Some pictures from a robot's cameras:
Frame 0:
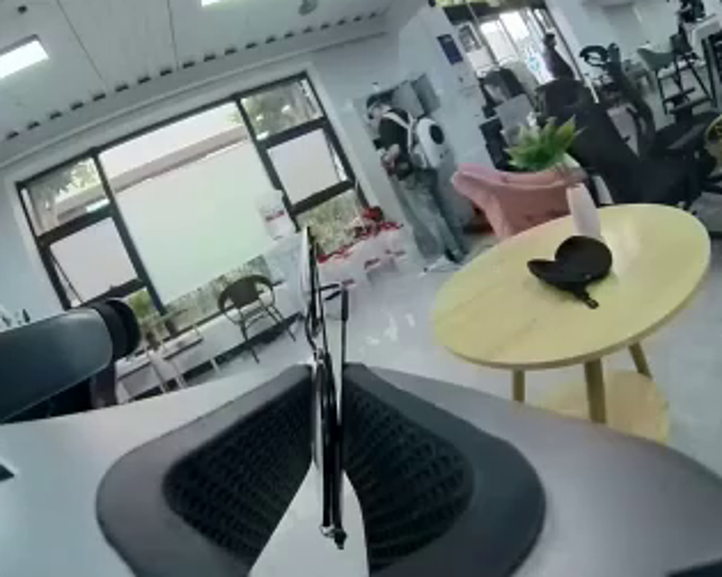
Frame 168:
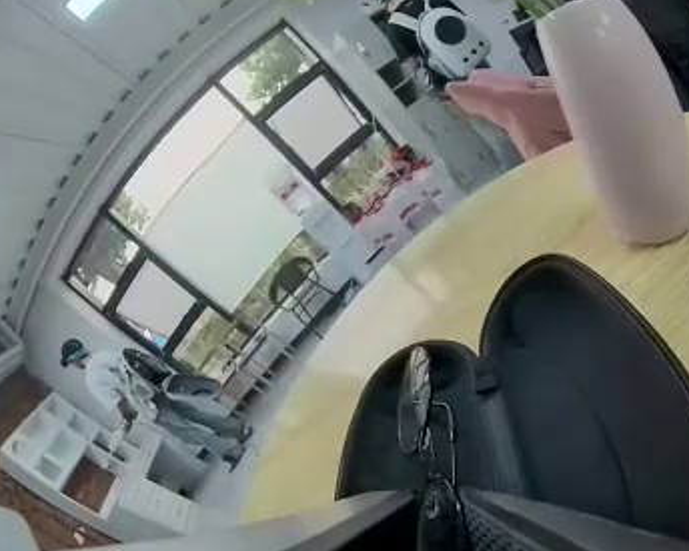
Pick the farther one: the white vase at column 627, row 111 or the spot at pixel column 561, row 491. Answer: white vase at column 627, row 111
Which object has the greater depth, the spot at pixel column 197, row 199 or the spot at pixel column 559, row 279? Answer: spot at pixel column 197, row 199
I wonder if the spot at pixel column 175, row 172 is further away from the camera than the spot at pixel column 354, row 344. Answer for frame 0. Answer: Yes
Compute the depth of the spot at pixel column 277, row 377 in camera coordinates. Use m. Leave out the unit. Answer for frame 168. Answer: 2.96
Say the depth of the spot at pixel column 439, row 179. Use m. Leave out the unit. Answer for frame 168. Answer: 2.64
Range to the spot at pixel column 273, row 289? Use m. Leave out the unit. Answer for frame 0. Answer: 3.36
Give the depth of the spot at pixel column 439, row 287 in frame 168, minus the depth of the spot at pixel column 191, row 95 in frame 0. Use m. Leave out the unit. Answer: -2.66
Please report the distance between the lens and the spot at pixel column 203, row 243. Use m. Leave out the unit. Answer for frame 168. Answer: 3.24
